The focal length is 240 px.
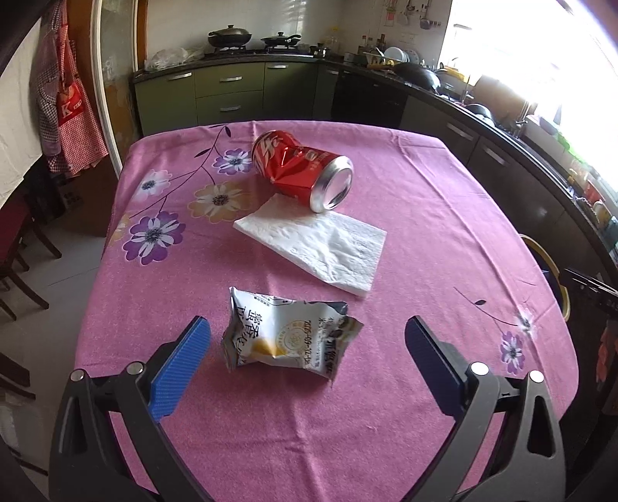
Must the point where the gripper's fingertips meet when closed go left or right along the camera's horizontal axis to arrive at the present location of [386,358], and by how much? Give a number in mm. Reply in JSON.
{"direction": "right", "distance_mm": 59}

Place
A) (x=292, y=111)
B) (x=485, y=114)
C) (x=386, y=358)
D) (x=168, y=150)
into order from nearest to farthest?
(x=386, y=358)
(x=168, y=150)
(x=485, y=114)
(x=292, y=111)

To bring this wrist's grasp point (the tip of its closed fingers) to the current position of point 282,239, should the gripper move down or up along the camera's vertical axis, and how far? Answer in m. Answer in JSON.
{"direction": "up", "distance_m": 0.046}

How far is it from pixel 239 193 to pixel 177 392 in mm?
227

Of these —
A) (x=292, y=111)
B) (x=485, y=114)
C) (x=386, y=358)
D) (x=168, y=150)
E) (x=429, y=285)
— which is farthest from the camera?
(x=292, y=111)

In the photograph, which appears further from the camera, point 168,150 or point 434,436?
point 168,150

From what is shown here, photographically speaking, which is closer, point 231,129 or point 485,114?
point 231,129

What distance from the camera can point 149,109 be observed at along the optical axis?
106.2cm

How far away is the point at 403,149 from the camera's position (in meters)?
0.39

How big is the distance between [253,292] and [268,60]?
1644 mm

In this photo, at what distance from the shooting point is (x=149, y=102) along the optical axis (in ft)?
3.37

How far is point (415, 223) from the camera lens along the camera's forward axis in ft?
0.85

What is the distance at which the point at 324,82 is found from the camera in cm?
133.4

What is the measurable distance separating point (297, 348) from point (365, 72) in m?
1.37

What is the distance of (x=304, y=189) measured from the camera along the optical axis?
0.707ft

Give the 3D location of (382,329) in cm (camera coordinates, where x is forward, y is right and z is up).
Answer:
(17.2, 5.9, -6.0)

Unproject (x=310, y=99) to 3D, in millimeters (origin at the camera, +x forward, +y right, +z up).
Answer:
(1510, 27, 1141)

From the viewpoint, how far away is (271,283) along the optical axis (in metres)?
0.19

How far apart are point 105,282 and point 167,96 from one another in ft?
4.99

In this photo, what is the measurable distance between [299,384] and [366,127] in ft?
1.38

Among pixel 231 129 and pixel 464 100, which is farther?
pixel 464 100

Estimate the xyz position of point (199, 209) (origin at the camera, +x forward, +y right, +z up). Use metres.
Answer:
(0.237, -0.116, 0.048)

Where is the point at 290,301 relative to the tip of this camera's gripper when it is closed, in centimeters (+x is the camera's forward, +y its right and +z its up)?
(1.4, -1.0, 0.5)

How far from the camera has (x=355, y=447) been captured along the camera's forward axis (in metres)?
0.11

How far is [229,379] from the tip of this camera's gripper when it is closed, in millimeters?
71

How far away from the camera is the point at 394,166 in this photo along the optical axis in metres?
0.35

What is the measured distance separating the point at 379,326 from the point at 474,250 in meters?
0.18
